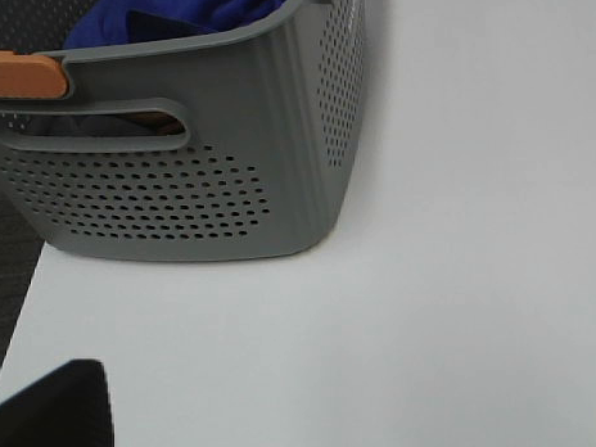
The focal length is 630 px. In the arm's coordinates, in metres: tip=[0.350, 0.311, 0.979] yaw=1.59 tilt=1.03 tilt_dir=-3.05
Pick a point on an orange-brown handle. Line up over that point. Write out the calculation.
Orange-brown handle: at (9, 73)
Where the gripper would land: below the picture
Offset right in the picture ≈ -0.183 m
Offset up in the picture ≈ 0.213 m
Picture right, in the arm's axes = (cos(yaw), sin(yaw)) = (cos(1.59), sin(1.59)) = (-0.019, 1.000)
Picture up, in the arm's axes = (-sin(yaw), cos(yaw)) = (-1.000, -0.019)
Move = offset right × picture right + offset up × picture up = -0.183 × (-0.019, 1.000) + 0.213 × (-1.000, -0.019) = (-0.210, -0.187) m
Target = tip + move = (0.350, 0.311) + (-0.210, -0.187) = (0.140, 0.124) m
Distance to move = √((-0.210)² + (-0.187)²) = 0.281 m
Lined up to begin with (within 0.02 m)? 0.281 ≥ 0.02, so no
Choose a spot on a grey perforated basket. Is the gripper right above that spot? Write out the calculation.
Grey perforated basket: at (207, 188)
Where the gripper would land: below the picture
Offset right in the picture ≈ -0.110 m
Offset up in the picture ≈ 0.218 m
Picture right, in the arm's axes = (cos(yaw), sin(yaw)) = (cos(1.59), sin(1.59)) = (-0.019, 1.000)
Picture up, in the arm's axes = (-sin(yaw), cos(yaw)) = (-1.000, -0.019)
Move = offset right × picture right + offset up × picture up = -0.110 × (-0.019, 1.000) + 0.218 × (-1.000, -0.019) = (-0.216, -0.114) m
Target = tip + move = (0.350, 0.311) + (-0.216, -0.114) = (0.134, 0.197) m
Distance to move = √((-0.216)² + (-0.114)²) = 0.244 m
Lined up (within 0.02 m)? 0.244 ≥ 0.02, so no
